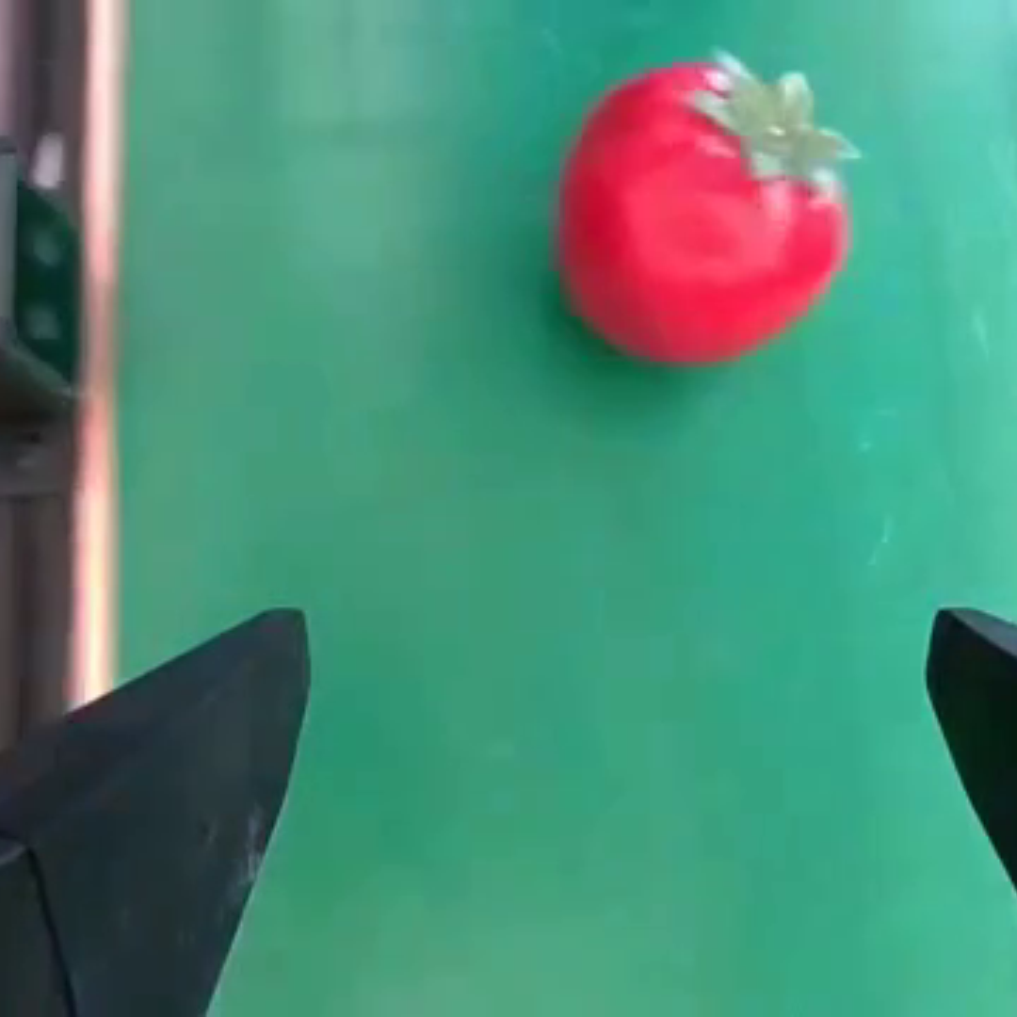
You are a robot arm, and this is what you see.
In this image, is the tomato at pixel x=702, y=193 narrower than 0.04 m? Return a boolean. false
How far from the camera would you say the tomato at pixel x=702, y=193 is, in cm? 20.6
